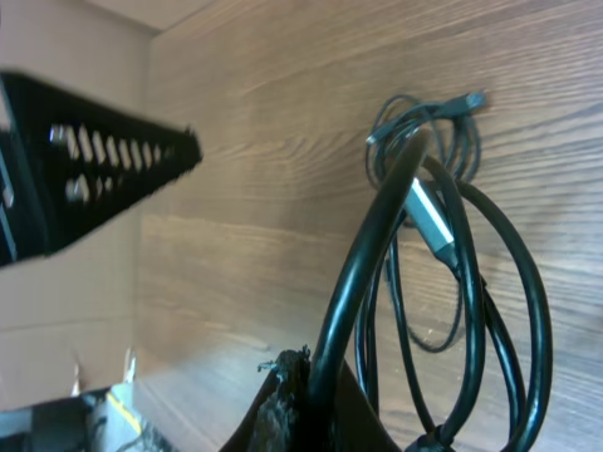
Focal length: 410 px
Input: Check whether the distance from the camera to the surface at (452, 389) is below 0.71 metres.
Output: yes
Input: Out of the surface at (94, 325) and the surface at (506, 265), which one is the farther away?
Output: surface at (94, 325)
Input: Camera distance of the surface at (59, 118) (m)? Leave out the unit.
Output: 0.15
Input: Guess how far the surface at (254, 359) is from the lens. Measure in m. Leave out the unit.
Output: 0.59
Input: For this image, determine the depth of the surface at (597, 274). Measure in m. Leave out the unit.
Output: 0.29
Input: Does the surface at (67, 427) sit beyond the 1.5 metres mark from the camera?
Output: yes
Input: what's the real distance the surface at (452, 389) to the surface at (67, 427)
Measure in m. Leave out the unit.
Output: 3.80
